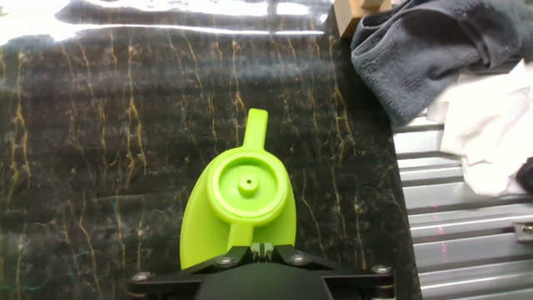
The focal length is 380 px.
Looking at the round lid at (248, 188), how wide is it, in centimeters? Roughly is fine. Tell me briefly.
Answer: From the image, the width of the round lid at (248, 188) is estimated at 7 centimeters.
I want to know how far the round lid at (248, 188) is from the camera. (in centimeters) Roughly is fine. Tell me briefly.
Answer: The depth of the round lid at (248, 188) is 35 centimeters.
